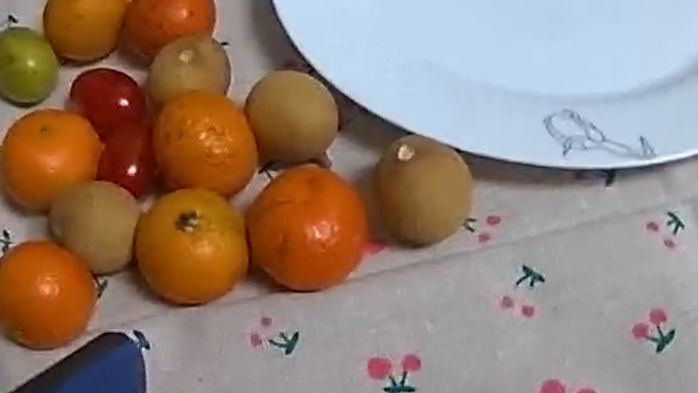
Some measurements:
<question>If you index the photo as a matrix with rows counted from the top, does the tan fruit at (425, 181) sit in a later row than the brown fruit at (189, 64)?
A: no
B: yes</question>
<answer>B: yes</answer>
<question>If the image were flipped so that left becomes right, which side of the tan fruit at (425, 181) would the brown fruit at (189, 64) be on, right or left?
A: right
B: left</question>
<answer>A: right</answer>
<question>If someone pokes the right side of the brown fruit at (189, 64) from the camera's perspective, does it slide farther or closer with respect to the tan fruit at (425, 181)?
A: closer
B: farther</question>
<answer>B: farther</answer>
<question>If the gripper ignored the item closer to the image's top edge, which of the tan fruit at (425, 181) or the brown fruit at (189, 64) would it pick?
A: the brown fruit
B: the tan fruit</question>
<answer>B: the tan fruit</answer>
